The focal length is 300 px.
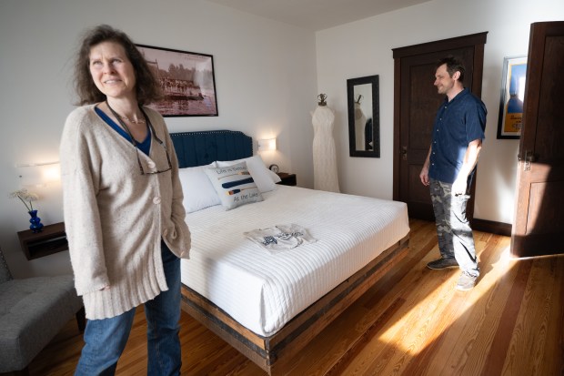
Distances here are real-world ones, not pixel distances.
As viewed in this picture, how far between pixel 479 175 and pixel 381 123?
1.34 metres

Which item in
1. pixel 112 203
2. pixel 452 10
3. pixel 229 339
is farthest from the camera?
pixel 452 10

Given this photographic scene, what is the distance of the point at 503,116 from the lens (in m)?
3.08

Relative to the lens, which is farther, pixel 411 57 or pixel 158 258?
pixel 411 57

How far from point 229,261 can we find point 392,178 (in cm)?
316

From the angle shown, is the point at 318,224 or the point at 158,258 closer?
the point at 158,258

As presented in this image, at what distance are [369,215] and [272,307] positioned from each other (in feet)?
3.73

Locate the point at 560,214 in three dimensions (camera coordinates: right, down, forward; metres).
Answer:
(2.45, 0.23, 2.60)

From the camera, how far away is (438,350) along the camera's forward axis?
5.55 feet

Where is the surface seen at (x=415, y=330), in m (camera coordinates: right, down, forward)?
(0.83, 0.89, 1.85)

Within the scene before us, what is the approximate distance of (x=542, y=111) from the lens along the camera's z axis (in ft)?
7.92

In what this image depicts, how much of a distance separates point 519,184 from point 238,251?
2.46 meters

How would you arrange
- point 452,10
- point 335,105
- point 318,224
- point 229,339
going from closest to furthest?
point 229,339 < point 318,224 < point 452,10 < point 335,105

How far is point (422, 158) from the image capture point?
12.2 ft

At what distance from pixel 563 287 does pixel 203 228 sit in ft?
8.81

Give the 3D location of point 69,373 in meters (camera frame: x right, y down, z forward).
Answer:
(-1.20, 1.05, 1.68)

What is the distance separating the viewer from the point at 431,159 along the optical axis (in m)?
2.48

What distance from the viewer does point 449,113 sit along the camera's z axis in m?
2.24

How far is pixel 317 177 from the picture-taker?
4.31 metres

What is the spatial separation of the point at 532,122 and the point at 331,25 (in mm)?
2866

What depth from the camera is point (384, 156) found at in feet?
13.6

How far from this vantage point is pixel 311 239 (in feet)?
5.82

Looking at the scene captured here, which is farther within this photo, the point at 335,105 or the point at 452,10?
the point at 335,105
